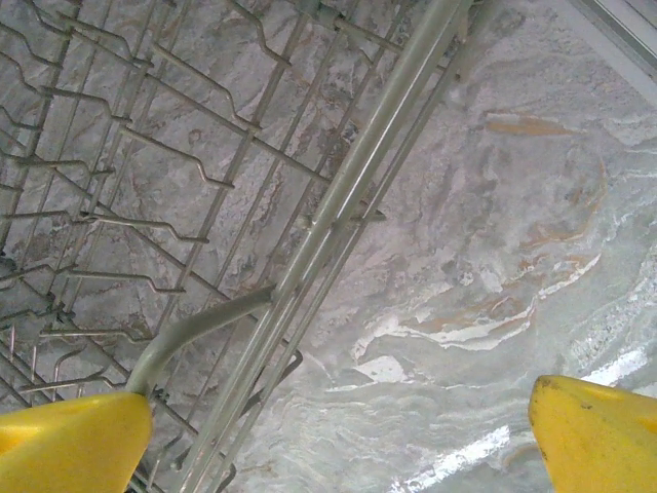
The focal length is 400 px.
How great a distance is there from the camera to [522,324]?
0.252 m

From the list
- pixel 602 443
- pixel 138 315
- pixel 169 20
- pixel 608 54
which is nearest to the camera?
pixel 602 443

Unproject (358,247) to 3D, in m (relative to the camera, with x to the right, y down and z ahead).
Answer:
(0.021, 0.000, 0.286)

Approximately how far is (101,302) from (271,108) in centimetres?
24.4

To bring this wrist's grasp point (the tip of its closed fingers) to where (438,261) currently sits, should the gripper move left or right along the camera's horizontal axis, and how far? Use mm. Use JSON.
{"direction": "right", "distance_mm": 72}

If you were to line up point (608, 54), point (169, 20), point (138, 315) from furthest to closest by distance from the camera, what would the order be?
1. point (138, 315)
2. point (169, 20)
3. point (608, 54)

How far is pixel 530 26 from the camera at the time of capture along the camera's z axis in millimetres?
238

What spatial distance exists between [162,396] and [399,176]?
28.3 centimetres

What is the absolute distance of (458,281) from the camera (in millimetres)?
264

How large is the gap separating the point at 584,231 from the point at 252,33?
268 mm

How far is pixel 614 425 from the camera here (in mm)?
68

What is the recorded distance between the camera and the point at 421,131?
264mm

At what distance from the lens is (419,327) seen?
27.5cm

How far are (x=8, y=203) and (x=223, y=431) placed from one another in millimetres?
395

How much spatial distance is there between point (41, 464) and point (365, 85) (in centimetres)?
26.6

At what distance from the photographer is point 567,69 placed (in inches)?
9.20

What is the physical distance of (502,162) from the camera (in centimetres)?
24.9

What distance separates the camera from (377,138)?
5.51 inches

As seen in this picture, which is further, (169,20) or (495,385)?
(169,20)

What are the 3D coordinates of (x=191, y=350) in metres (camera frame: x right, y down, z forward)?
(-0.119, 0.089, 0.344)

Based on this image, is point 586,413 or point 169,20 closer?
point 586,413

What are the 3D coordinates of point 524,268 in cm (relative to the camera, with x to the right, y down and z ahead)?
(12.1, 1.4, 25.0)

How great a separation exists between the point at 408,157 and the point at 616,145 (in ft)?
0.392

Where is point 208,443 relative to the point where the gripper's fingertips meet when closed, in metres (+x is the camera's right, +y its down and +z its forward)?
(-0.052, 0.047, 0.074)

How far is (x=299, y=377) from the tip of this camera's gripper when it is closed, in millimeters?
227

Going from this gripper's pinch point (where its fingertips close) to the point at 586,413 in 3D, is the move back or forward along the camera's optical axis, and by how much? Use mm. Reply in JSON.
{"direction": "back", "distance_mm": 19}

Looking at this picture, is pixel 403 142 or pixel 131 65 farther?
pixel 131 65
